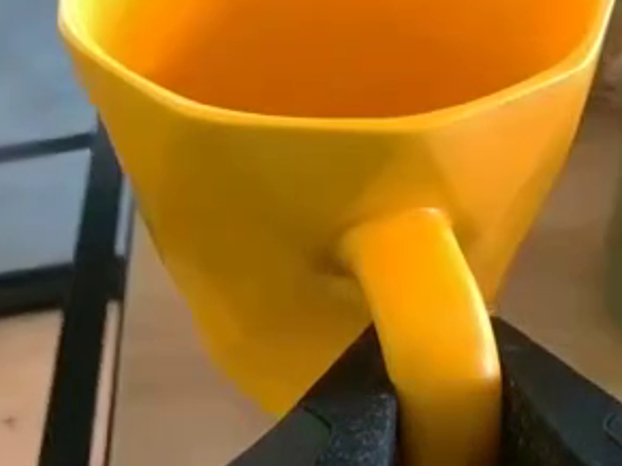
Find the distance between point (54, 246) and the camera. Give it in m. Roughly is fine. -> Maybe 1.58 m.
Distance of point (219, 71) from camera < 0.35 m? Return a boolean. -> True
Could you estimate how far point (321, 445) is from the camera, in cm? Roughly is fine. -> 7 cm.
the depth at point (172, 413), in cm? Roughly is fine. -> About 19 cm.
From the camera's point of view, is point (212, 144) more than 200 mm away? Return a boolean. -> False
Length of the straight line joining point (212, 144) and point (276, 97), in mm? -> They're about 73 mm apart.
